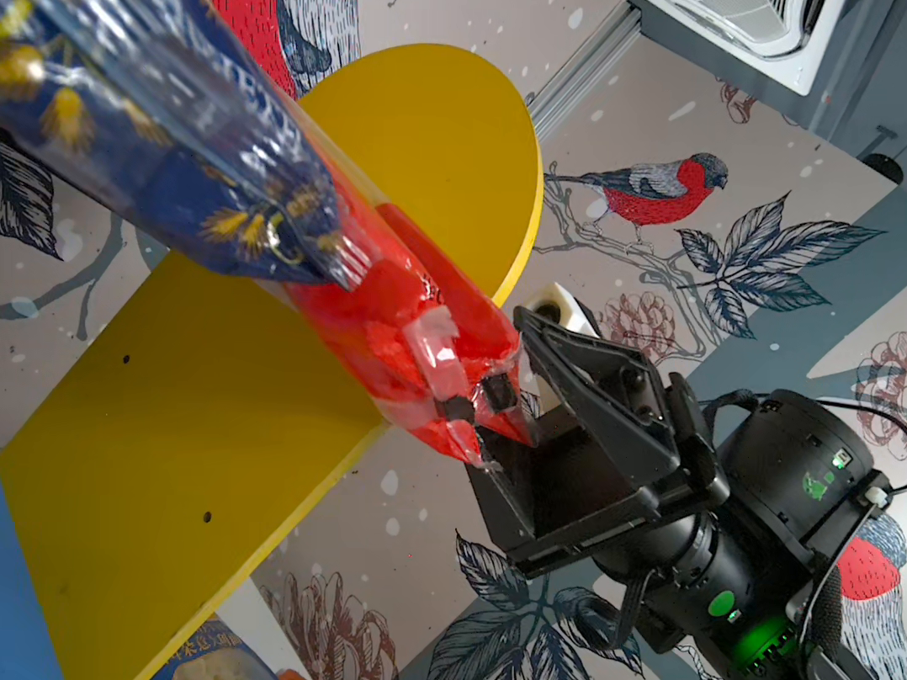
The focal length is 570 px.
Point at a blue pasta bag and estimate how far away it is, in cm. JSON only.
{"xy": [68, 22], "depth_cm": 6.9}
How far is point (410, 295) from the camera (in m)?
0.122
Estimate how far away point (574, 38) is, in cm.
81.4
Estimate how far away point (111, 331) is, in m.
0.381
